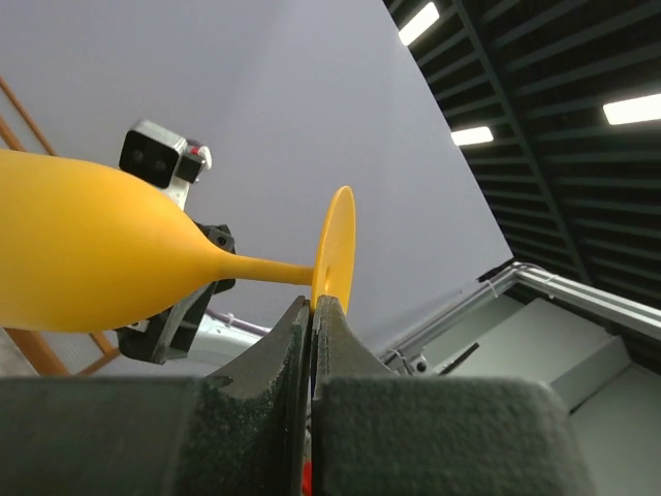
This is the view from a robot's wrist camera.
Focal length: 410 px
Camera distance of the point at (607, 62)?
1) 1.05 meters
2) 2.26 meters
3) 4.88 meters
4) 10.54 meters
2)
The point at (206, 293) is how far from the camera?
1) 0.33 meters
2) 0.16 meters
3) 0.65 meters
1)
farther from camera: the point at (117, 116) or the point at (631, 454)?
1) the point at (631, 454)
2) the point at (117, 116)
1)
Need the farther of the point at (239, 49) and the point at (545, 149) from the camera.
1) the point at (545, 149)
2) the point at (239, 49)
1)
